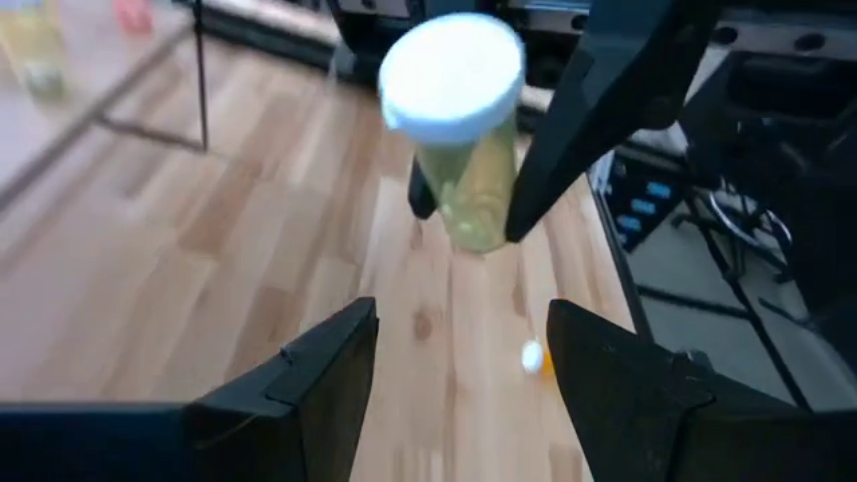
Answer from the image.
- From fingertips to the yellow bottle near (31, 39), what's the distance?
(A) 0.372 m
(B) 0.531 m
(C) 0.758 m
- (A)
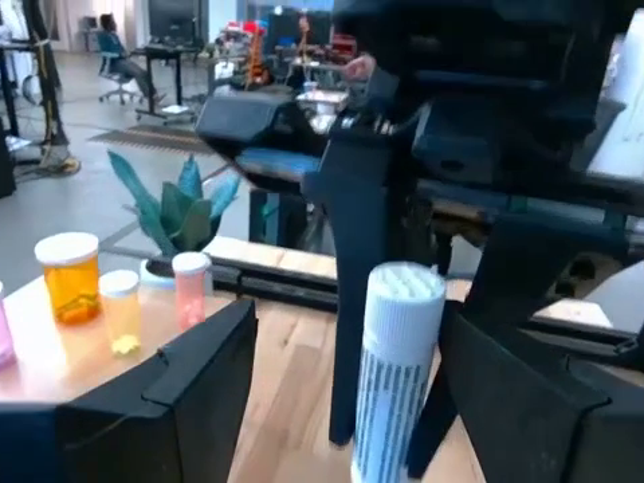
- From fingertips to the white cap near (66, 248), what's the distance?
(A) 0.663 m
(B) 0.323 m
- (B)
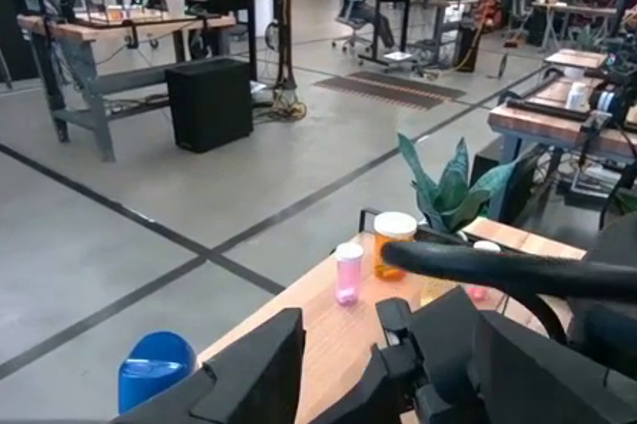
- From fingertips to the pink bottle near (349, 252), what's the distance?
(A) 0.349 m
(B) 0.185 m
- (A)
